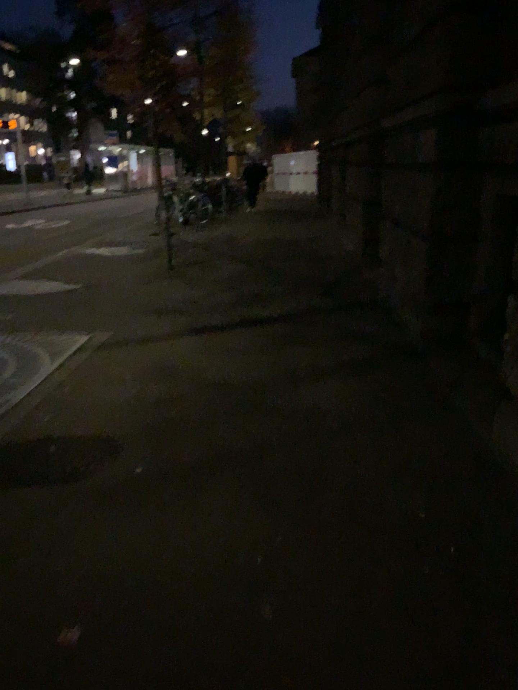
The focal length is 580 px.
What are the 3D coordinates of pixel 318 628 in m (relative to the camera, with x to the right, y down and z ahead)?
(0.18, 0.87, 1.73)

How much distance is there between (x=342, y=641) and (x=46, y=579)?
39.1 inches

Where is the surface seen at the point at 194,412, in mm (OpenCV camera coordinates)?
(-362, 427, 3287)

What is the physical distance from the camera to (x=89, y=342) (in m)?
4.75

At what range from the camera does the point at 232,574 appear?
1965 millimetres

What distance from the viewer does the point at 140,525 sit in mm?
2230

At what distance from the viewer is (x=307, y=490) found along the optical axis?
248 centimetres

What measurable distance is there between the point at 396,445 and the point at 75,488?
153 centimetres

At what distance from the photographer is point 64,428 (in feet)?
10.3

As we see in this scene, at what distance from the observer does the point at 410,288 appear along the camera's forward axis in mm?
4508

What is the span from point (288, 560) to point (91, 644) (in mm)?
697

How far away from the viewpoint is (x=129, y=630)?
1.71 metres

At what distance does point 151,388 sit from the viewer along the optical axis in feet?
12.1

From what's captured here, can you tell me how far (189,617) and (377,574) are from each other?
2.12ft

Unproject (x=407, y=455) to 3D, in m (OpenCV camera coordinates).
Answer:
(0.72, 0.57, 2.77)

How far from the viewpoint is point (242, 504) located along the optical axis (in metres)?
2.38

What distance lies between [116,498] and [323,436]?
1.10 metres
